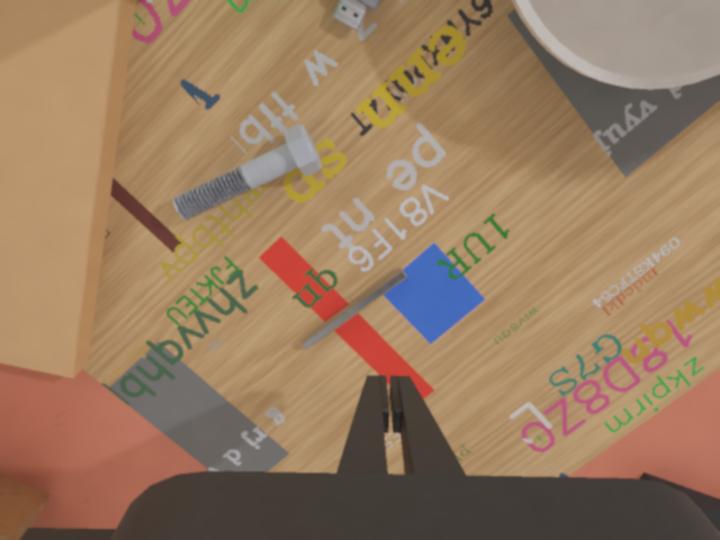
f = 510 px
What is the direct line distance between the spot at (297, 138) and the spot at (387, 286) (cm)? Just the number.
5.6
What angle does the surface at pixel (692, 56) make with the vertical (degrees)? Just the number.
26
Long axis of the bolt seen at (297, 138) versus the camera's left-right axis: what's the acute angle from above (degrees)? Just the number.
25
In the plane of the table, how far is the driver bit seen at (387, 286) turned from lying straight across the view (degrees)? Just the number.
37
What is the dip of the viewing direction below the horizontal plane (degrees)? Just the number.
72
